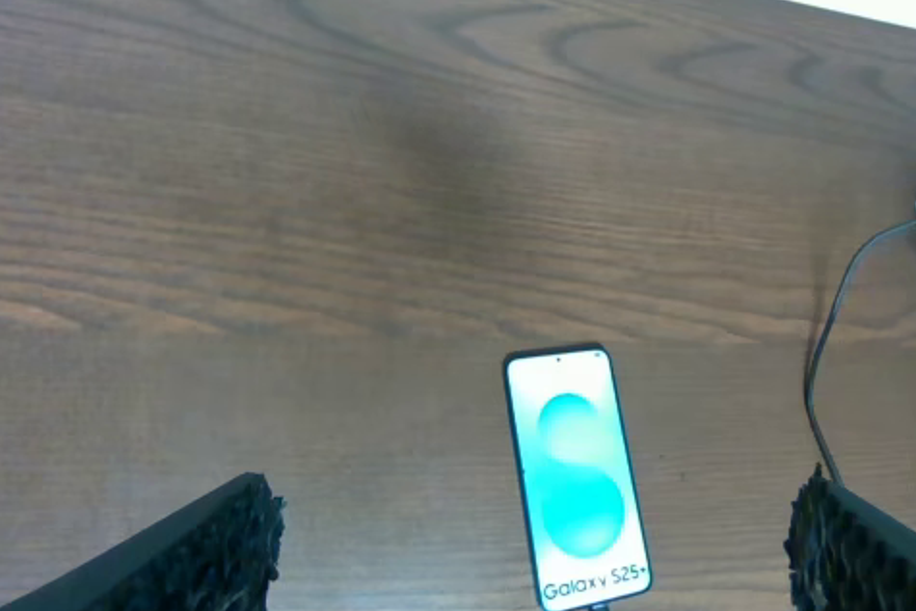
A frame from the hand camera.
How far is it from the fingertips to the phone (m)?
=> 0.318
